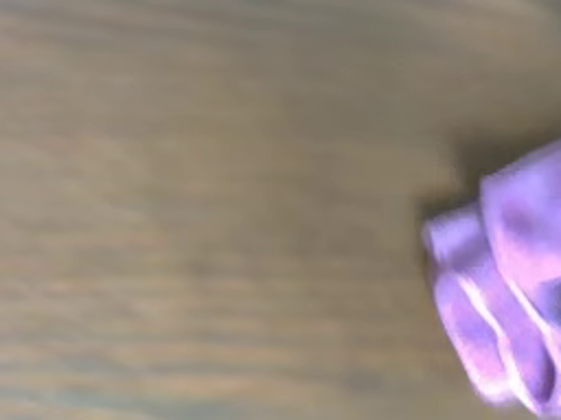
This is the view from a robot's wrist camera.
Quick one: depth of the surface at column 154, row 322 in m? 0.367 m
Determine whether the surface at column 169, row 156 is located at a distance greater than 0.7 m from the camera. No
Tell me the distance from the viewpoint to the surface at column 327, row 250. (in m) 0.383 m
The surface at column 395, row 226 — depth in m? 0.390 m
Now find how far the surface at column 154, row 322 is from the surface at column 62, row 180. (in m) 0.083 m
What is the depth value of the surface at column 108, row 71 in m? 0.398 m
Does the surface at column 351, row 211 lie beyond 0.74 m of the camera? No
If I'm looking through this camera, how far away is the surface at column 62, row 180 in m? 0.381 m
